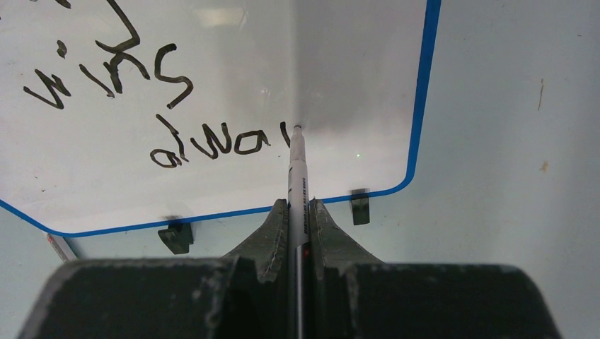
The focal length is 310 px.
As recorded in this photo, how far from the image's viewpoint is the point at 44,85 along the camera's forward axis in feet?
0.49

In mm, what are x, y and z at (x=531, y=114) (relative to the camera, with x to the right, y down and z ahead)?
(185, -46, 243)

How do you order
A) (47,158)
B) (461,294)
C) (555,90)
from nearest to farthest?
(461,294) < (47,158) < (555,90)

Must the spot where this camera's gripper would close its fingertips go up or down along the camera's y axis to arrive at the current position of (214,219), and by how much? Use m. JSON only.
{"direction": "down", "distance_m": 0.026}

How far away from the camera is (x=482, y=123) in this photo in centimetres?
24.7

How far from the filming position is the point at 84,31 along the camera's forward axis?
0.13 m

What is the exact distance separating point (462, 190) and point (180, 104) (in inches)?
8.72

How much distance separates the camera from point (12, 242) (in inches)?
11.15

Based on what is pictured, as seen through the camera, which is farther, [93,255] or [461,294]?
[93,255]

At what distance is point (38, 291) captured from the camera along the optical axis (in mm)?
283

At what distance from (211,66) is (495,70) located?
225 millimetres

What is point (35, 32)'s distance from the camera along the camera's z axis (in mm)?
129

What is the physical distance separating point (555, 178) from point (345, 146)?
187mm

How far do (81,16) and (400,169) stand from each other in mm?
192

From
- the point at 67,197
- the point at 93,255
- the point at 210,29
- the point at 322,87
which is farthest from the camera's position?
the point at 93,255

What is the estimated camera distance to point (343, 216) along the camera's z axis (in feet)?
0.85

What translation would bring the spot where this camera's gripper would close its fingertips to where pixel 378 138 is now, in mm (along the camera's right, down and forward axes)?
(47, -37, 38)

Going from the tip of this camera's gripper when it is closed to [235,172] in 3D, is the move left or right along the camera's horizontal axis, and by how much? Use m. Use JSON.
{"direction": "left", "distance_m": 0.045}

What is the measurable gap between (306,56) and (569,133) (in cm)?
23.5

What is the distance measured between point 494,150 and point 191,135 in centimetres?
23.3

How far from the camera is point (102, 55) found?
13.9 centimetres

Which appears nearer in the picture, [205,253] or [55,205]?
[55,205]

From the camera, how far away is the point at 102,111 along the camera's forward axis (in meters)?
0.16

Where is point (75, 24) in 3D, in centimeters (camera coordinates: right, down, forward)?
(-9.6, -6.2, 12.7)

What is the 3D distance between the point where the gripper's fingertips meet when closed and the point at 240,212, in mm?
107

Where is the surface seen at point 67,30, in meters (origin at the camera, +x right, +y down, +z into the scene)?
(-0.101, -0.060, 0.129)

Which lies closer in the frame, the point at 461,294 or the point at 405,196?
the point at 461,294
